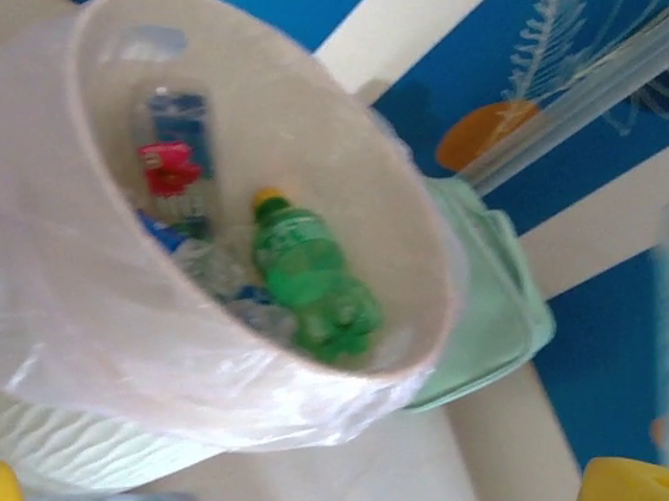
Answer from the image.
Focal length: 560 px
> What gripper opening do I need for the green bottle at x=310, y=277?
0.059 m
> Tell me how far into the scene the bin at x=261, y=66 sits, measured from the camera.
0.391 m
